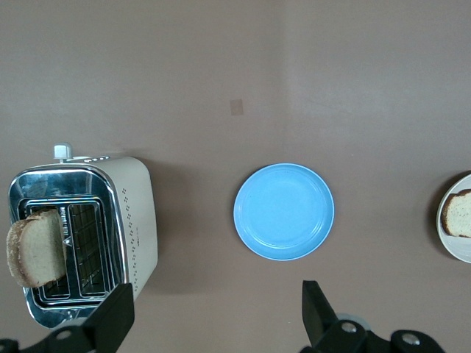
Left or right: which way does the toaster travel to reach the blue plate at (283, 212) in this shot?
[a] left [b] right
b
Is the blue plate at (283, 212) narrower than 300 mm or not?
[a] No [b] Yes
b
